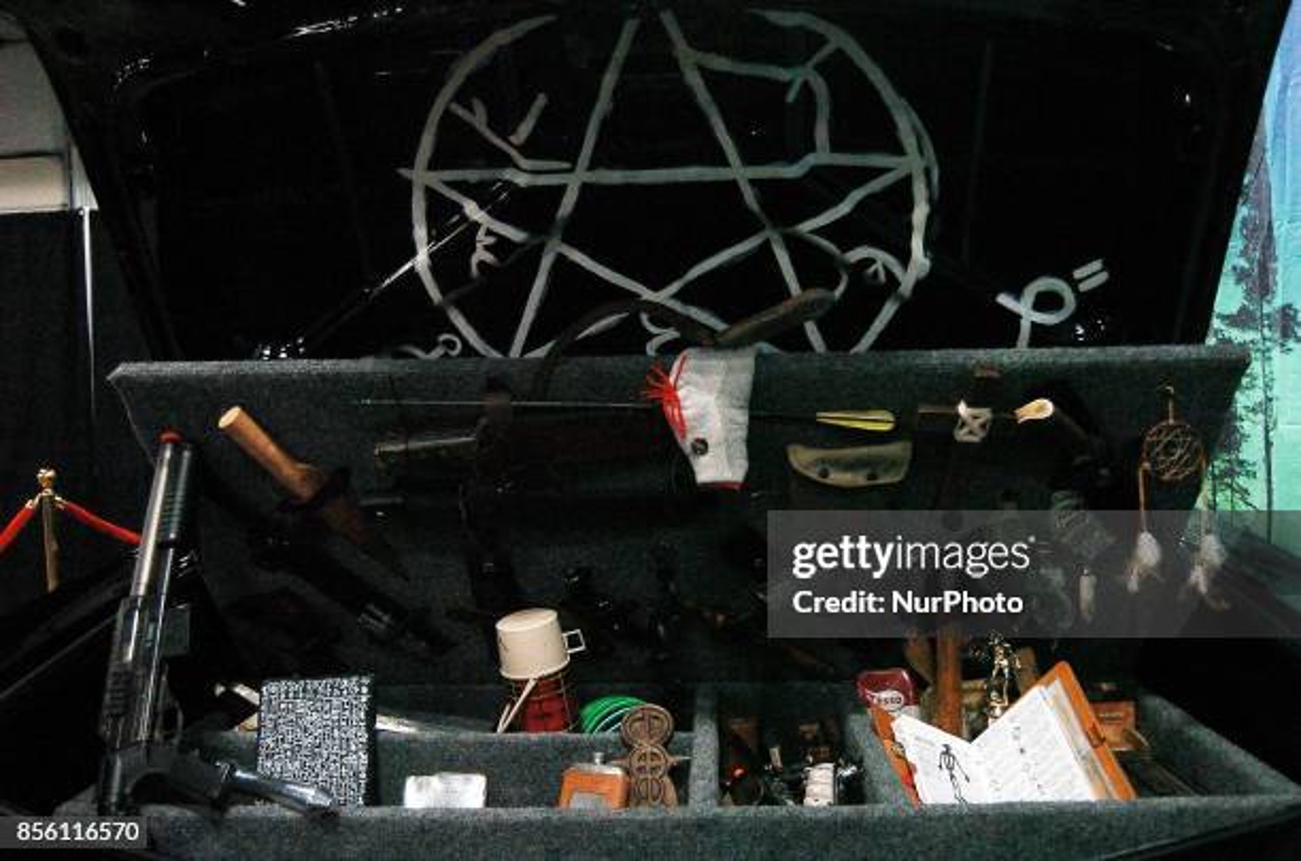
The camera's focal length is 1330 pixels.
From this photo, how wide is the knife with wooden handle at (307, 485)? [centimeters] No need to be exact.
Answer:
~5 cm
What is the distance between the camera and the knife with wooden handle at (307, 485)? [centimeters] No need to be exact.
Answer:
~175 cm
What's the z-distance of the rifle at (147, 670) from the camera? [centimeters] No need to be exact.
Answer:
~159 cm
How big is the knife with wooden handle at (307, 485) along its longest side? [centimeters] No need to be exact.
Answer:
~33 cm
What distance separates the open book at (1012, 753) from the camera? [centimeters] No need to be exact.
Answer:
~168 cm
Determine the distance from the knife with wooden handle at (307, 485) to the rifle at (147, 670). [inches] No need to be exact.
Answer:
~12 in
